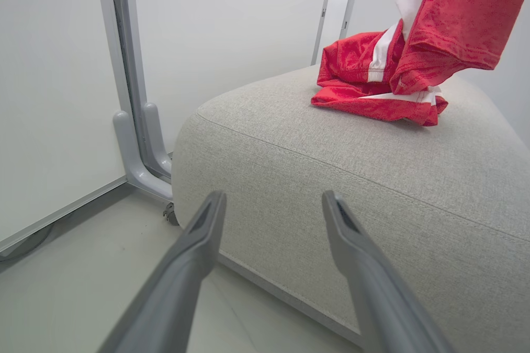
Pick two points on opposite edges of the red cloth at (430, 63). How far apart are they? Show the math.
Physical span: about 23.0 cm
Endpoints: (321, 63), (496, 63)
Span in the image = 496 - 321 = 175 px
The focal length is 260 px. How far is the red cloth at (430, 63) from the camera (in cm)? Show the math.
Depth = focal length * physical span / span in the image = 260 * 23.0 / 175 = 34.2 cm
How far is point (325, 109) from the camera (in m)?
0.37
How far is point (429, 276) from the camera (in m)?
0.27
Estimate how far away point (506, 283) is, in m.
0.24
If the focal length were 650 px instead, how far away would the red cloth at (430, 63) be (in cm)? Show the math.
Depth = focal length * physical span / span in the image = 650 * 23.0 / 175 = 85.4 cm
